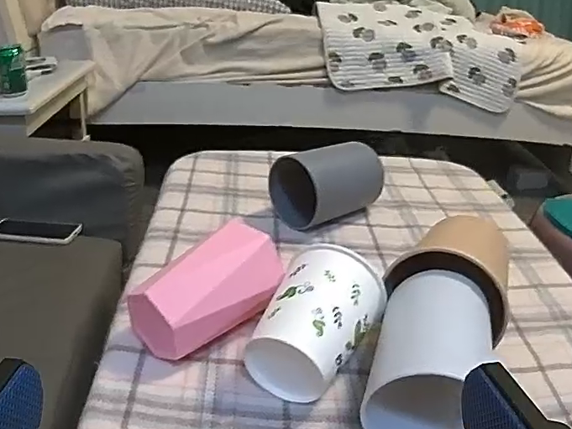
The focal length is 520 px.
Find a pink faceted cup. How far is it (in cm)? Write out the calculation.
Position in the image: (202, 291)
Opposite edges: (139, 340), (275, 245)
Size in pixels = √((275 − 139)² + (340 − 245)²) = 166 px
True size ≈ 11.1 cm
Depth = focal length × true size ÷ size in pixels = 520 × 11.1 ÷ 166 = 34.8 cm
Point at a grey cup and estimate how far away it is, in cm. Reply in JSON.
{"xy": [325, 182], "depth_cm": 46.2}
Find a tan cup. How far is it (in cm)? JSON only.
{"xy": [463, 244], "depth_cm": 31.0}
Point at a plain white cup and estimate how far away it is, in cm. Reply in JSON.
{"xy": [427, 367], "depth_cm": 23.1}
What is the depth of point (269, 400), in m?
0.298
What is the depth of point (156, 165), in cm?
164.7
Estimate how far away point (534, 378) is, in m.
0.308
